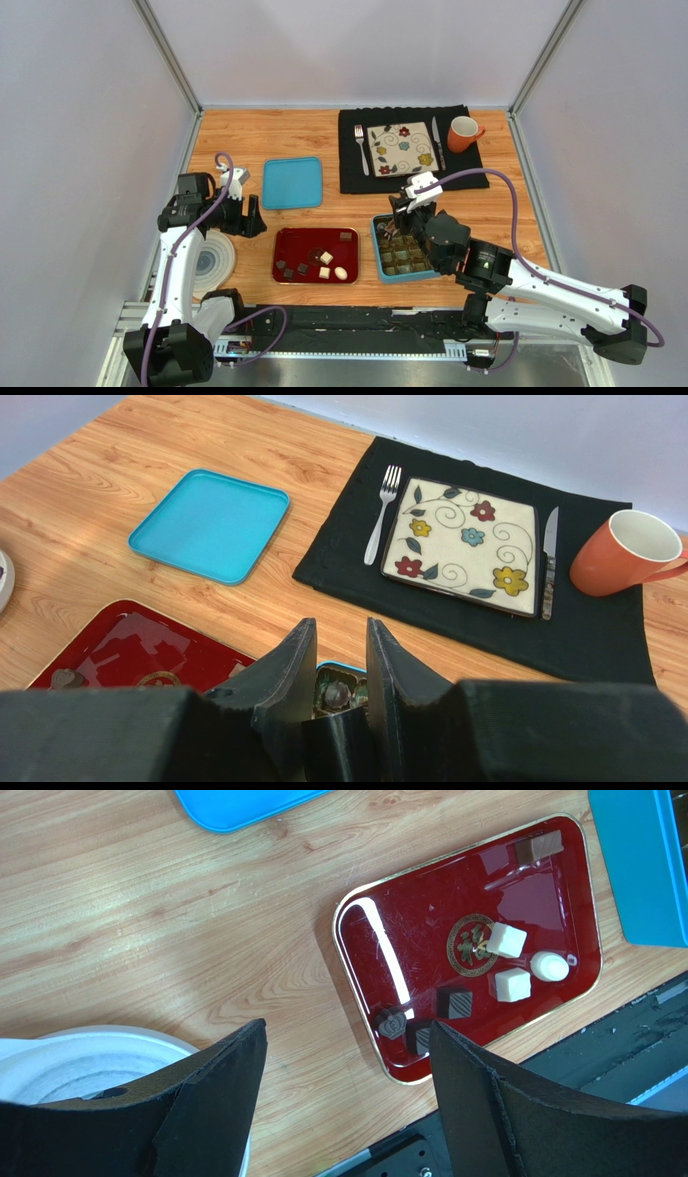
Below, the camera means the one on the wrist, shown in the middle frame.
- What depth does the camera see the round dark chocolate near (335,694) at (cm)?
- around 36.3 cm
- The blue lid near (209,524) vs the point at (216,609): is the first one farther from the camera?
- yes
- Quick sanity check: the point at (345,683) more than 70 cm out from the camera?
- no
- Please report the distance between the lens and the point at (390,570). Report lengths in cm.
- around 47.0 cm
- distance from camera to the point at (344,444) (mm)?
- around 645 mm
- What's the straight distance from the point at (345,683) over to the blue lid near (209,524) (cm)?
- around 32.1 cm
